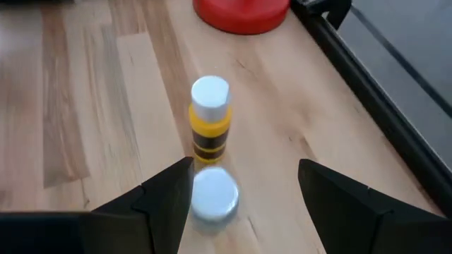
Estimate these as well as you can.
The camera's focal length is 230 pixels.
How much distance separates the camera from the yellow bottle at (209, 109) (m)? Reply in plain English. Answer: The camera sees the yellow bottle at (209, 109) at a depth of 0.153 m.
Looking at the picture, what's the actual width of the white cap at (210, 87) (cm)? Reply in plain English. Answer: Side to side, the width of the white cap at (210, 87) is about 2.4 cm.
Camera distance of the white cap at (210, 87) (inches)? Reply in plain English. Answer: The white cap at (210, 87) lies at roughly 6.2 in from the camera.
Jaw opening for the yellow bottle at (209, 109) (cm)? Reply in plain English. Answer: The breadth of the yellow bottle at (209, 109) is about 3.1 cm.
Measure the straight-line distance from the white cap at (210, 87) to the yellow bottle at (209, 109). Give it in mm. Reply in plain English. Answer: The Euclidean distance from the white cap at (210, 87) to the yellow bottle at (209, 109) measures 16 mm.
